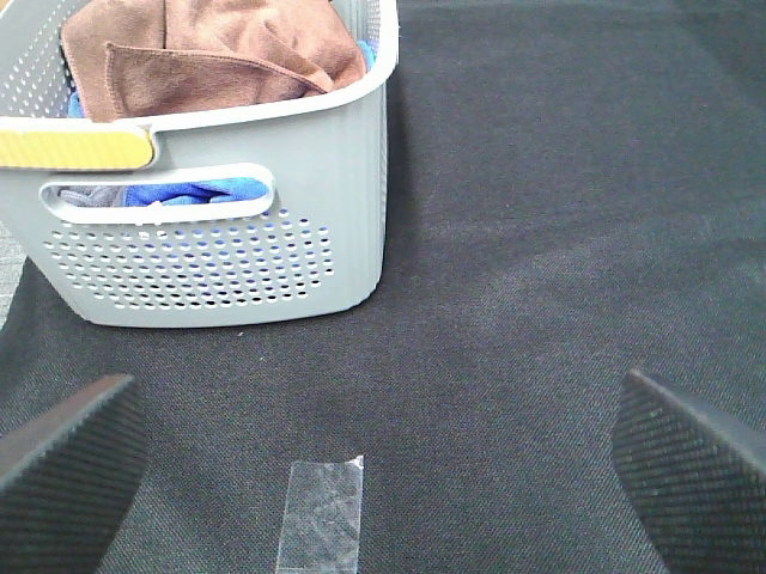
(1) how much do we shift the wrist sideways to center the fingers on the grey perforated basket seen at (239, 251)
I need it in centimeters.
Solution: left: 8.3
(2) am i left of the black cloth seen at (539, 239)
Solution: Yes.
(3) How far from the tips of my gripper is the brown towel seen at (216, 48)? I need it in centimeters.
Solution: 43.0
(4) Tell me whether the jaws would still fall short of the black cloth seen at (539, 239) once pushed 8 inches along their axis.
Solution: Yes.
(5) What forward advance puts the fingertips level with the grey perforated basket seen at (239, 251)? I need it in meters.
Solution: 0.240
